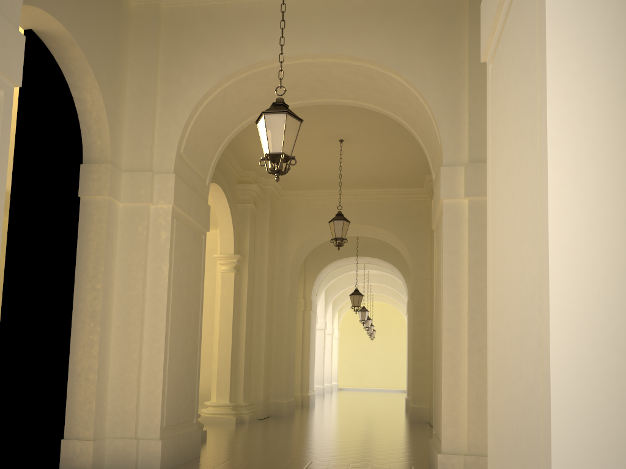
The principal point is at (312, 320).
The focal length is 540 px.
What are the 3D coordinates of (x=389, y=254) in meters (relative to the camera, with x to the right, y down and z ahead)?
(2.83, -2.43, 19.87)

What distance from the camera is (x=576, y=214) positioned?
2.18 m

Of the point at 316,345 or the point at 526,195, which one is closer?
the point at 526,195

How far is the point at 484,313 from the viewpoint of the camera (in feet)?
21.2

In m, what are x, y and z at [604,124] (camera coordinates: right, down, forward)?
(1.20, -0.80, 2.20)

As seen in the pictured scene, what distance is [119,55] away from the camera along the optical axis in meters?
7.22

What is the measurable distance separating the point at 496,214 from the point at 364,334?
38705mm

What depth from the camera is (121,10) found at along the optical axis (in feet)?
23.8

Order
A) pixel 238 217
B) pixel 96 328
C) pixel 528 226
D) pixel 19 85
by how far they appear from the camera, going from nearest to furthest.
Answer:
pixel 528 226 → pixel 19 85 → pixel 96 328 → pixel 238 217

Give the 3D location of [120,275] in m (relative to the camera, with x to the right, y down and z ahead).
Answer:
(-2.58, -0.60, 7.18)

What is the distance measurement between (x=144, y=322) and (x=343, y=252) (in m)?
13.6

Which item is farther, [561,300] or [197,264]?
[197,264]

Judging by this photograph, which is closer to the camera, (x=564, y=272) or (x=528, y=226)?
(x=564, y=272)

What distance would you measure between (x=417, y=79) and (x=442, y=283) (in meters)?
2.70

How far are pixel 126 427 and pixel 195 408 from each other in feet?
4.80

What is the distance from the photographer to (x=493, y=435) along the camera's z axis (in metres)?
3.27

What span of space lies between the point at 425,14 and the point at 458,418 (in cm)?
525

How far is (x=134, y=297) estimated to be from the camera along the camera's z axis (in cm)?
713

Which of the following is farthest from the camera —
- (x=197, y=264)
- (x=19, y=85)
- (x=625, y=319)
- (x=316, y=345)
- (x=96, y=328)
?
(x=316, y=345)

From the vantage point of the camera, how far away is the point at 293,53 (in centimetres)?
724

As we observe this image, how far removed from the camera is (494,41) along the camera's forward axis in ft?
11.3

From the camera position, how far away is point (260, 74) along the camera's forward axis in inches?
299

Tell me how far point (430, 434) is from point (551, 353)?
10.3 metres
